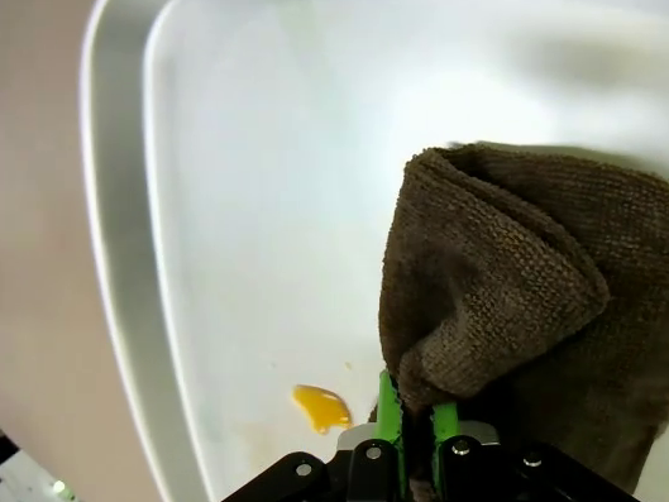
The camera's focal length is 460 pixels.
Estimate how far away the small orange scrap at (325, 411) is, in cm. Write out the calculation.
Real size ≈ 2.4 cm
Opposite edges: (309, 385), (336, 428)
Size in the image = sqrt((336 - 309)^2 + (428 - 385)^2) = 51 px
Depth = focal length * real size / size in the image = 460 * 2.4 / 51 = 21.6 cm
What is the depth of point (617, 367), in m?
0.118
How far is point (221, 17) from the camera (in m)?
0.163
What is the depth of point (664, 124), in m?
0.112
